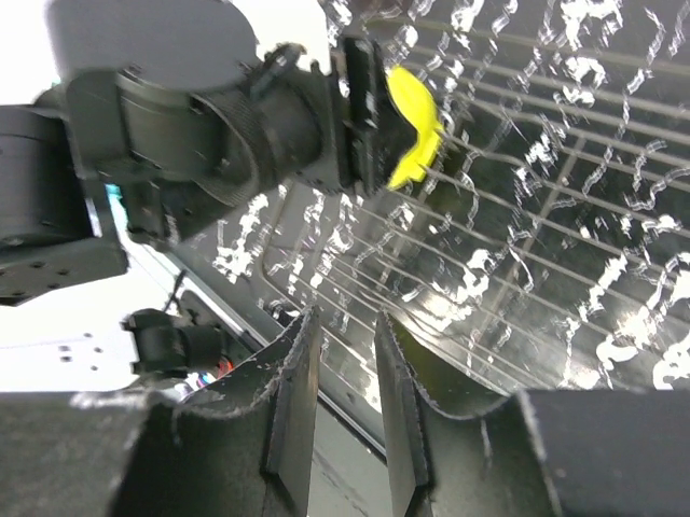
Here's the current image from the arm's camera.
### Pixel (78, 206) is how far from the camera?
Around 191 millimeters.

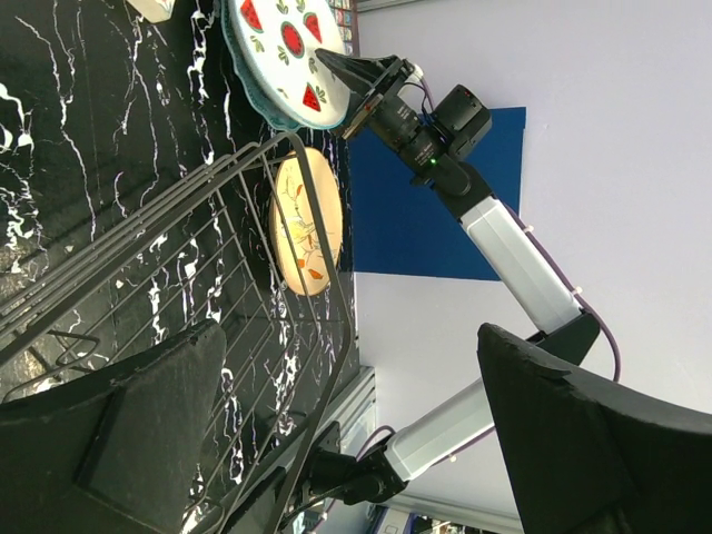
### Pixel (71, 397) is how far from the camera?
Around 75 millimeters.

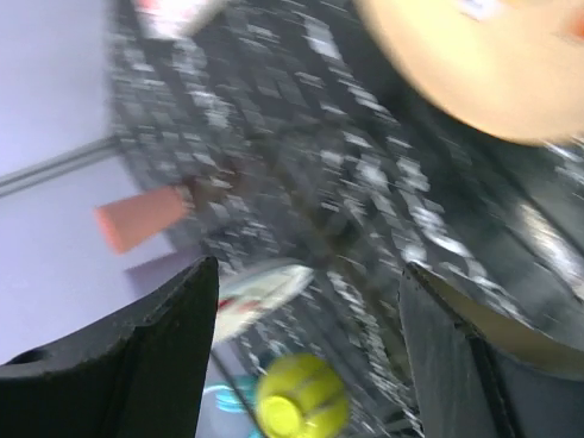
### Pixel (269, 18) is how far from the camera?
Around 405 millimeters.

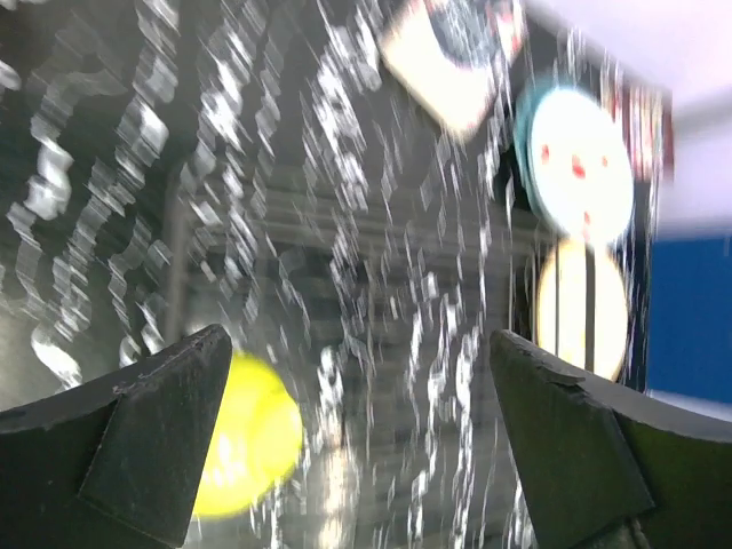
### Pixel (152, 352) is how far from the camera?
Around 346 millimeters.

